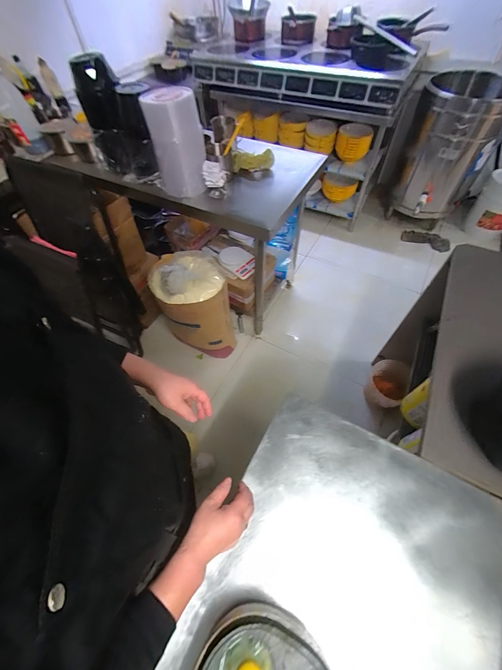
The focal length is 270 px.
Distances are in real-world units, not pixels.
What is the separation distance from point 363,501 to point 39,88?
2.333m

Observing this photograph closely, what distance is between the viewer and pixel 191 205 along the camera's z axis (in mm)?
1070

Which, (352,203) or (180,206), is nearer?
(180,206)

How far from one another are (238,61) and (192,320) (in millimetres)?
1673

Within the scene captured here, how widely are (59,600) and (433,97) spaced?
268.5cm

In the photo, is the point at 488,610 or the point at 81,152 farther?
the point at 81,152

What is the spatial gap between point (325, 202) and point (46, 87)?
1.834m

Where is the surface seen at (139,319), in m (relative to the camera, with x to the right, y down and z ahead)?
(-0.568, -0.081, 1.383)

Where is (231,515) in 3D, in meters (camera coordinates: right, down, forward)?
(-0.028, 0.262, 0.393)

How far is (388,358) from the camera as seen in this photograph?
53.22 inches

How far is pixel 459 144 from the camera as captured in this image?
1774 mm

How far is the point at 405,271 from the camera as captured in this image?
1.921m

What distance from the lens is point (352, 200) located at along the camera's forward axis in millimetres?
2178

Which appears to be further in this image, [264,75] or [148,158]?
[264,75]

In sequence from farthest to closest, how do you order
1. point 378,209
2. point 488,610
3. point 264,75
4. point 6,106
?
point 378,209
point 264,75
point 6,106
point 488,610

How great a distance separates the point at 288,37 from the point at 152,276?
6.478ft

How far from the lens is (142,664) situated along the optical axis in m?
0.281

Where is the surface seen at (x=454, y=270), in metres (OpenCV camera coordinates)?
(0.700, -0.223, 0.934)

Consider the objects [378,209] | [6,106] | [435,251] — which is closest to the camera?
[6,106]

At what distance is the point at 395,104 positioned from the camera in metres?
1.604

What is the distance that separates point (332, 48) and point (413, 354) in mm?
2059

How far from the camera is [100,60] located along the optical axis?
92.1cm

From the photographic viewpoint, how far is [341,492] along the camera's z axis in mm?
502
